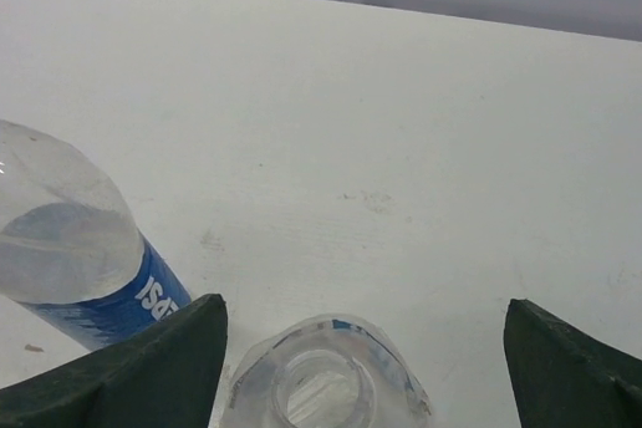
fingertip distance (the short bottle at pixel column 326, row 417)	3.2 centimeters.
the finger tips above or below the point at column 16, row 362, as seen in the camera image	Above.
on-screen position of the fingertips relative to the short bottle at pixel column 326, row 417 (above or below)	Above.
